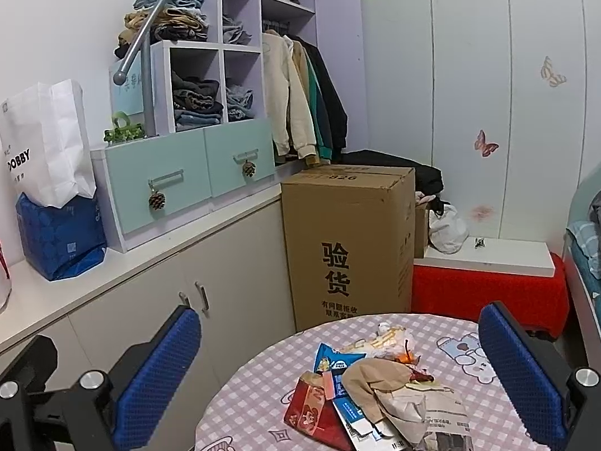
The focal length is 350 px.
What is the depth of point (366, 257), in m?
1.239
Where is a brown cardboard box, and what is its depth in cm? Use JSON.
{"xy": [422, 211], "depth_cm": 153.9}
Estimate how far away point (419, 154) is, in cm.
175.4
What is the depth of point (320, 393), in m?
0.408
